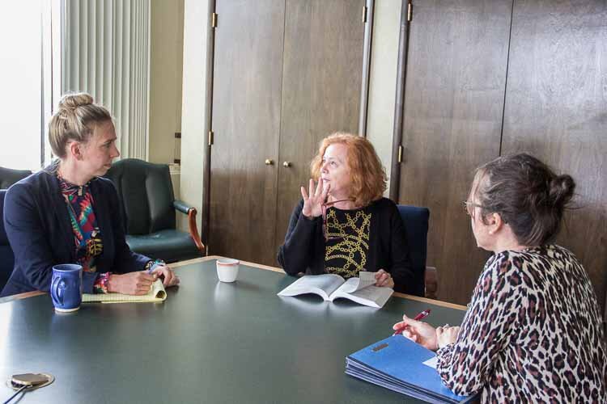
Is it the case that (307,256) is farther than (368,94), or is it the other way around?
(368,94)

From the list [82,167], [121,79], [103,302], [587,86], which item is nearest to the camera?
[103,302]

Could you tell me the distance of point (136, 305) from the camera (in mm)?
1547

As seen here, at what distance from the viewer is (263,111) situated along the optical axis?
392 centimetres

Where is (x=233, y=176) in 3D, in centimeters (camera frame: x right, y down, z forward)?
(-50, -18, 412)

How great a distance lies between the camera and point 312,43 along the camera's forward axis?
144 inches

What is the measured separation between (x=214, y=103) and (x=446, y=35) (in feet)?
5.73

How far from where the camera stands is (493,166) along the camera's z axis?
1.20m

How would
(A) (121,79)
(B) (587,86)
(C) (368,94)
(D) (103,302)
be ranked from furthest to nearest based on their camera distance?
1. (A) (121,79)
2. (C) (368,94)
3. (B) (587,86)
4. (D) (103,302)

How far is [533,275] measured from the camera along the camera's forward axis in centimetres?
105

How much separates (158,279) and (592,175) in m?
2.25

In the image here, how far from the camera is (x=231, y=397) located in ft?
3.43

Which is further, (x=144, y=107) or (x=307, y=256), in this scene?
(x=144, y=107)

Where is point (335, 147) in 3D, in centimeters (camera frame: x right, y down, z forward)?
(13, -22, 229)

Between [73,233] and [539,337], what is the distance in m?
1.41

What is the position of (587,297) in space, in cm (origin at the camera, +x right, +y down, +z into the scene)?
(56, 19, 113)

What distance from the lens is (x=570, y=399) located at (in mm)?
1025

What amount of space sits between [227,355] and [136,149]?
11.1 feet

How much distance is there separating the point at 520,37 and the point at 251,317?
2296 millimetres

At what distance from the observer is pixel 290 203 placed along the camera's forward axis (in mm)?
3846

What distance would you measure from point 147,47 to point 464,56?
2431 millimetres

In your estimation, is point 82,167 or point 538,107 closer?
point 82,167

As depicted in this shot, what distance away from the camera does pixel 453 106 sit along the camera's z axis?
3215 mm
